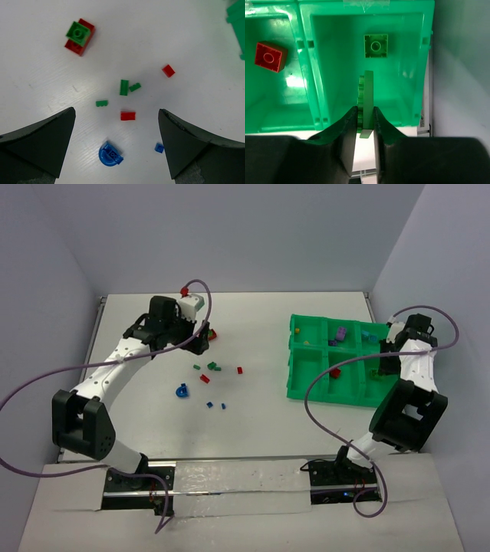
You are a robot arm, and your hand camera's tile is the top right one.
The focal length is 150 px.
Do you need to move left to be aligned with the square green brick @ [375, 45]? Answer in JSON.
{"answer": false}
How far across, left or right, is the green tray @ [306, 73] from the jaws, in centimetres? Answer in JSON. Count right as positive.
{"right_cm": -6.1}
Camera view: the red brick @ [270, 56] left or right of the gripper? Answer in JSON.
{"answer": "left"}
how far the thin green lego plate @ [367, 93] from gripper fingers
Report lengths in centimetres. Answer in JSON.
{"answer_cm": 1.6}
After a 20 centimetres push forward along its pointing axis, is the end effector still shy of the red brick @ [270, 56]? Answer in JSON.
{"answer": false}
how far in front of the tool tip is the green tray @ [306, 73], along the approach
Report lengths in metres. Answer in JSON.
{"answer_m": 0.032}
